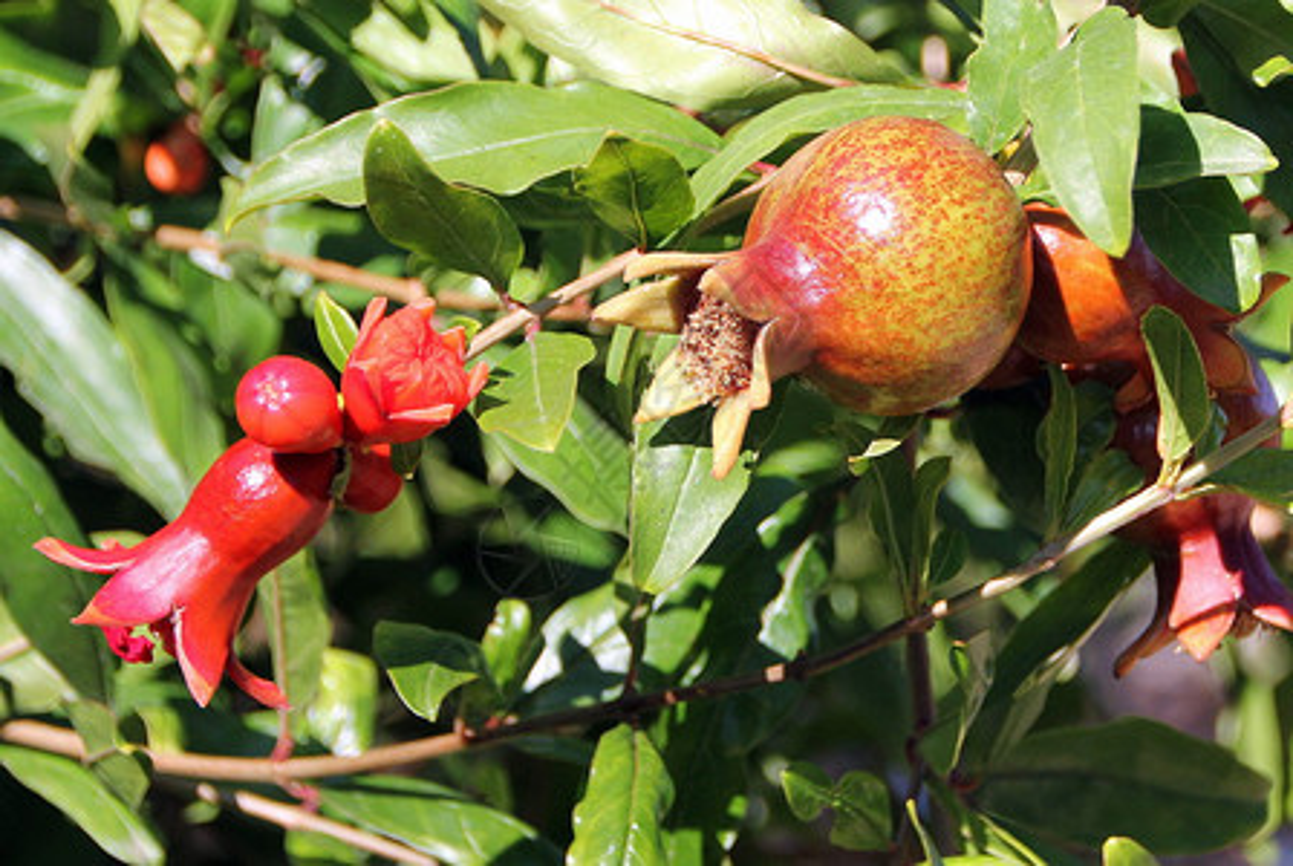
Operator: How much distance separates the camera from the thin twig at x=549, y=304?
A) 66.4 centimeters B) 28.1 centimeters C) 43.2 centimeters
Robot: C
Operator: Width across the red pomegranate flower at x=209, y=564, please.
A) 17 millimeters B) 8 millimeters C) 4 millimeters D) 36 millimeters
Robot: D
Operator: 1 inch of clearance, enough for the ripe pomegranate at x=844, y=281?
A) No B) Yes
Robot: A
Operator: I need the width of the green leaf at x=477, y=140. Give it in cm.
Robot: 1.9 centimeters
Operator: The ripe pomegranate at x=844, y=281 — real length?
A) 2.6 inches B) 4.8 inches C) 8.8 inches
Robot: A
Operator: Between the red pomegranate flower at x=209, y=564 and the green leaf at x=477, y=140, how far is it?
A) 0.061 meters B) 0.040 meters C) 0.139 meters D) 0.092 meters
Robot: D
